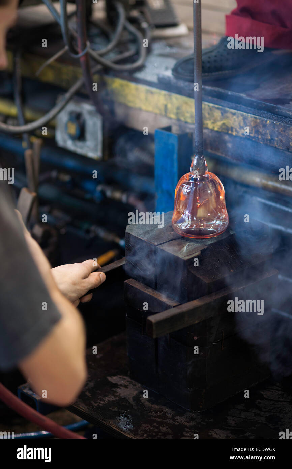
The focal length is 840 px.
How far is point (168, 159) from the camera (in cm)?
222.7
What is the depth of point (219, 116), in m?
2.168
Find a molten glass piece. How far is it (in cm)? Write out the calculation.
Position in the image: (199, 203)
Edges: (199, 157), (200, 237)
Apparent span = √((200 - 199)² + (237 - 157)²) = 80 px
True span ≈ 18.0 cm
Depth = focal length · true span / apparent span = 840 · 18.0 / 80 = 189.0 cm
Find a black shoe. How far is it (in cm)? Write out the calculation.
Position in the image: (223, 61)
Edges: (172, 70), (273, 54)
Apparent span = √((273 - 172)² + (70 - 54)²) = 102 px
True span ≈ 27.6 cm
Depth = focal length · true span / apparent span = 840 · 27.6 / 102 = 227.3 cm
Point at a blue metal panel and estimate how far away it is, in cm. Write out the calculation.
Position in the image: (170, 164)
Edges: (163, 211), (170, 127)
Apparent span = √((170 - 163)² + (211 - 127)²) = 84 px
True span ≈ 22.3 cm
Depth = focal length · true span / apparent span = 840 · 22.3 / 84 = 223.0 cm
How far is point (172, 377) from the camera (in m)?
1.959
